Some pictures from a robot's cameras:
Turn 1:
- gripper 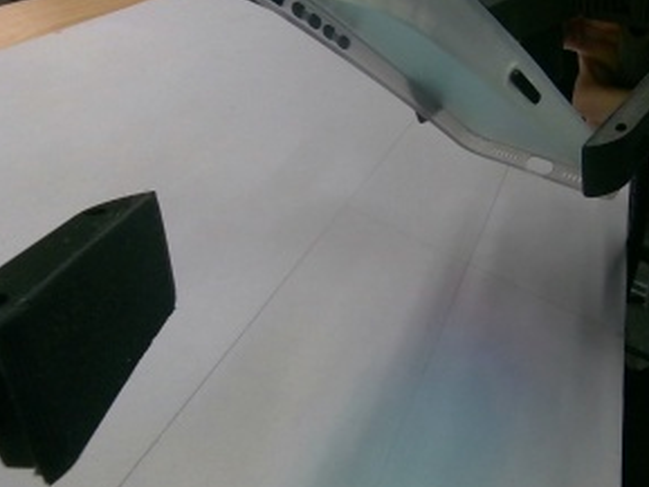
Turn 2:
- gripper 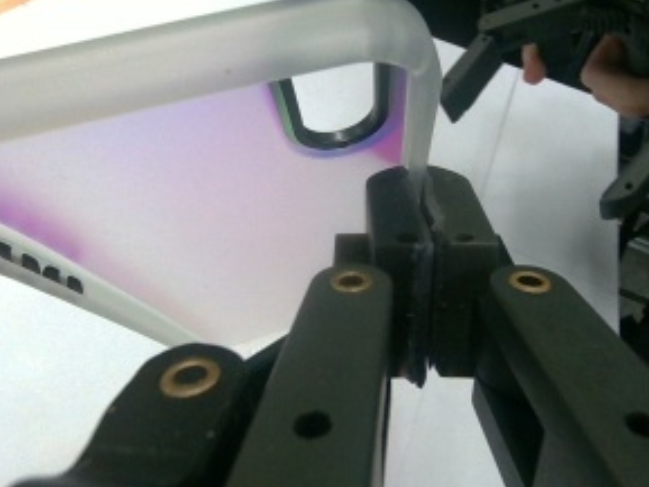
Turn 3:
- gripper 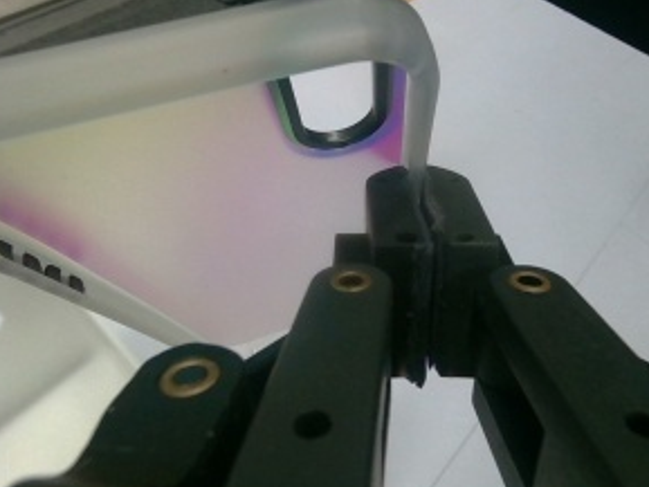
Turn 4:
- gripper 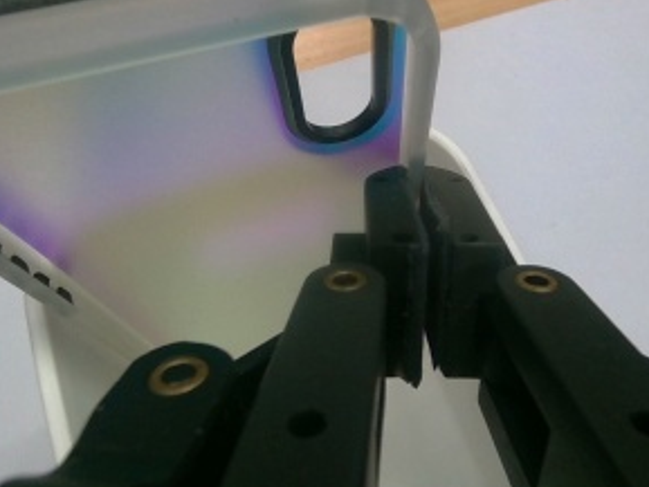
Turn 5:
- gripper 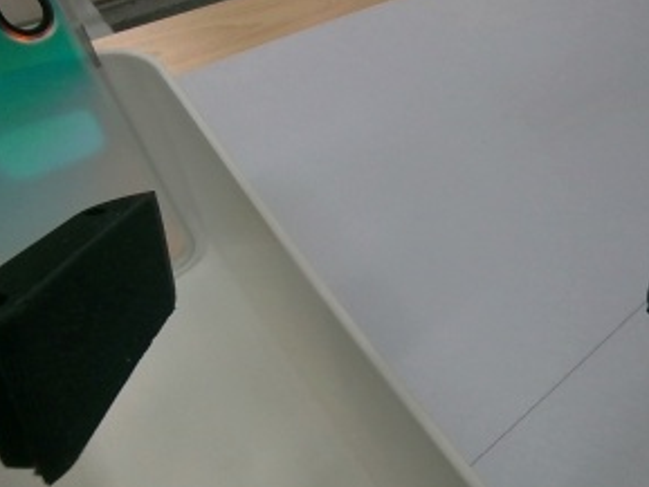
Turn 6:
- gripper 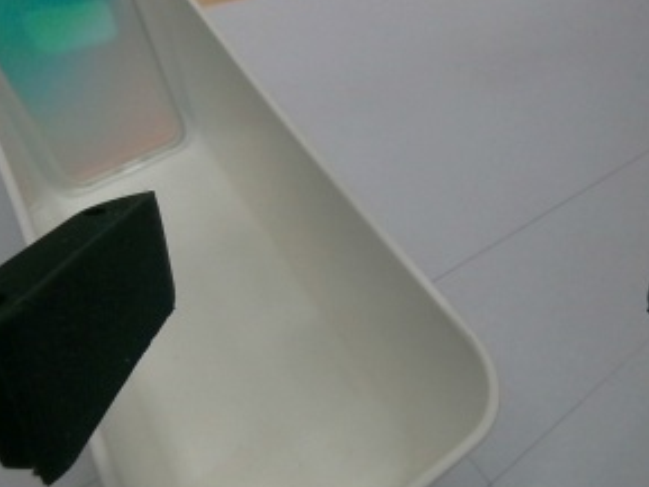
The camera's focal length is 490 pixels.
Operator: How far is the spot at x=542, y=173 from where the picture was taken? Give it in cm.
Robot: Approximately 31.2 centimetres
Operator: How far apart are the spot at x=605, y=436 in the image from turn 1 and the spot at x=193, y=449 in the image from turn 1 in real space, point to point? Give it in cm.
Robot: Approximately 20.6 centimetres
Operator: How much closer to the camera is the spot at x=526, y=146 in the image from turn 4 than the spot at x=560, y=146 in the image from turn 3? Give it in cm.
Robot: 17.7 centimetres
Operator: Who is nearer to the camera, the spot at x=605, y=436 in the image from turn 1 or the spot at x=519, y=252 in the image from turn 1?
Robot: The spot at x=605, y=436 in the image from turn 1
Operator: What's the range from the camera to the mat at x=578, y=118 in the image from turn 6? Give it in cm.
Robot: Approximately 34.9 centimetres
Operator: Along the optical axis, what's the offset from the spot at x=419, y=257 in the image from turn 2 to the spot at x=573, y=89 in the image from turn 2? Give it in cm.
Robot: Approximately 39.8 centimetres
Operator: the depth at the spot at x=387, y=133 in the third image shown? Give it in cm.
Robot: Approximately 12.2 centimetres
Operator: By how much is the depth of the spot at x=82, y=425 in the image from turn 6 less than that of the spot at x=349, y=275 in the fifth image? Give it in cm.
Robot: 18.1 centimetres
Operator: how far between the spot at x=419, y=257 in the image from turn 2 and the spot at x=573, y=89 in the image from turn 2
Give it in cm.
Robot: Approximately 49.5 centimetres
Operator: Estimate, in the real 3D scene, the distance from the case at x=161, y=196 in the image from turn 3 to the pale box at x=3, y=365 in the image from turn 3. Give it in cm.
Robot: Approximately 16.3 centimetres
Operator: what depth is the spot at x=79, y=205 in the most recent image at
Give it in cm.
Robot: Approximately 27.9 centimetres
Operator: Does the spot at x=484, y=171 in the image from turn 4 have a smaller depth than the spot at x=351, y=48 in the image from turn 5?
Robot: Yes
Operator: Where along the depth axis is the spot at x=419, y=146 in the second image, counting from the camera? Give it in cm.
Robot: Approximately 10.6 centimetres
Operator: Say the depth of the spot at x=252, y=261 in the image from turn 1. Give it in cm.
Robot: Approximately 29.0 centimetres
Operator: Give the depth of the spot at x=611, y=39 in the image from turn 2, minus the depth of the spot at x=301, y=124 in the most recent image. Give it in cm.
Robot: -9.4 centimetres
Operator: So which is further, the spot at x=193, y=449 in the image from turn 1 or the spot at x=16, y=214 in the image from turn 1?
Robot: The spot at x=16, y=214 in the image from turn 1
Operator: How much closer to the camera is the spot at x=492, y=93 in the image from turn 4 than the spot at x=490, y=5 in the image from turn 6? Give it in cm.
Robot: 20.2 centimetres
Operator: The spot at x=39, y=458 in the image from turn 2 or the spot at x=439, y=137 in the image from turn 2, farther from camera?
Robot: The spot at x=439, y=137 in the image from turn 2
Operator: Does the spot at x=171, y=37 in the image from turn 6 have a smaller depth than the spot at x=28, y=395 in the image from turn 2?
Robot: No
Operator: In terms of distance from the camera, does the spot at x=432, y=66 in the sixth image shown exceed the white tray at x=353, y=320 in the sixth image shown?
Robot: Yes
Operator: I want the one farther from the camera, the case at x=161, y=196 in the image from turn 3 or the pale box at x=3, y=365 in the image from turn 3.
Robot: The pale box
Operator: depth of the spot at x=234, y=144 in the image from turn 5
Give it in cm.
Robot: Approximately 30.4 centimetres
